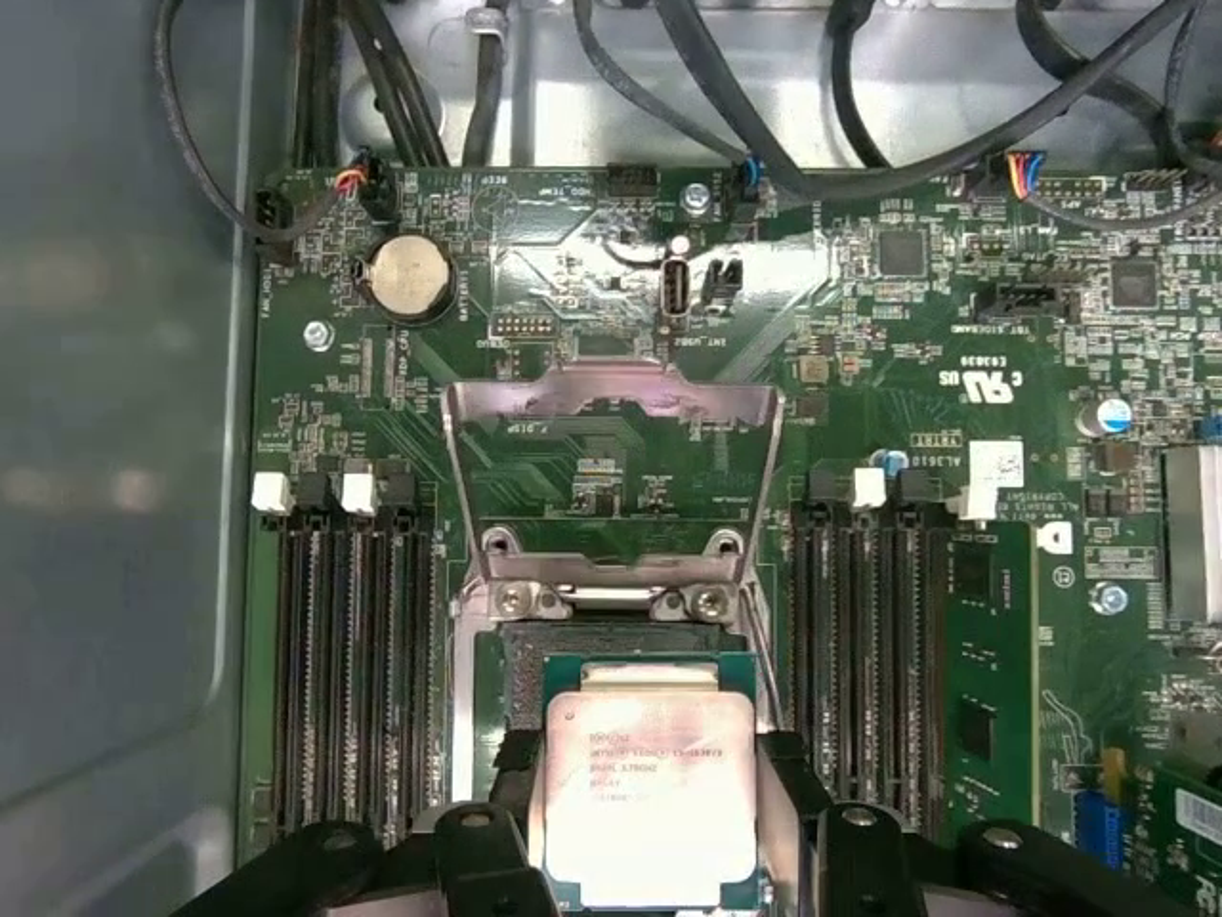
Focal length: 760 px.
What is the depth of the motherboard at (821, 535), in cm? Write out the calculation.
Real size: about 22.5 cm
Opposite edges: (252, 516), (1202, 548)
Size in pixels = sqrt((1202 - 252)^2 + (548 - 516)^2) = 951 px
Depth = focal length * real size / size in pixels = 760 * 22.5 / 951 = 18.0 cm
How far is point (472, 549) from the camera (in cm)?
18.5
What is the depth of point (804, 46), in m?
0.21
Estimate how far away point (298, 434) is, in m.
0.19
